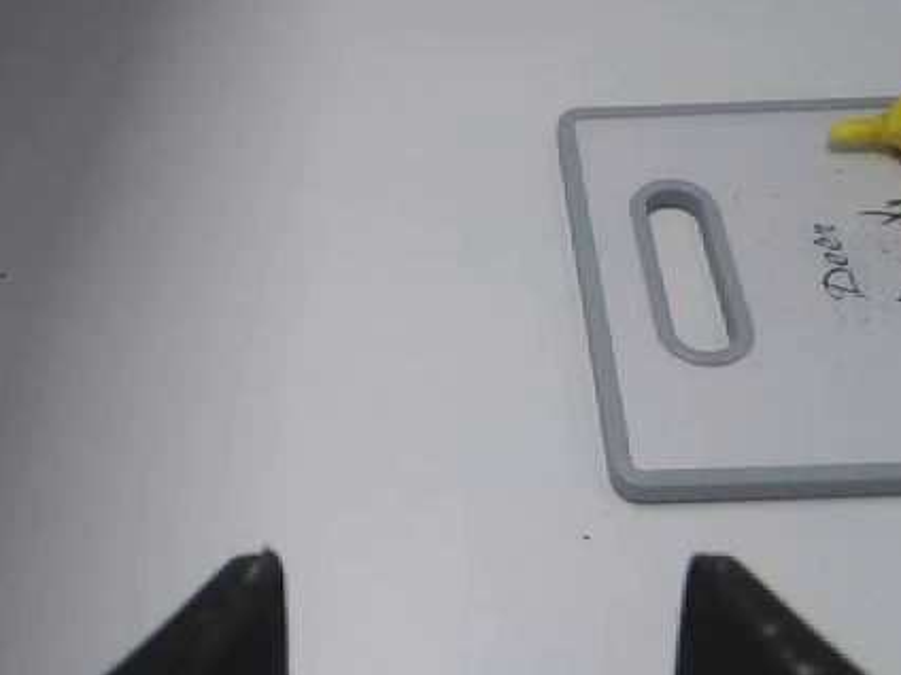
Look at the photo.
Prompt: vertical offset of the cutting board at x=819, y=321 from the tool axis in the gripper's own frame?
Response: Down 6.8 cm

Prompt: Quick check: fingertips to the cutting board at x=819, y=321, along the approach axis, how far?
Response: Around 31.7 cm

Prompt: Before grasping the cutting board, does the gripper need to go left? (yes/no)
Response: No

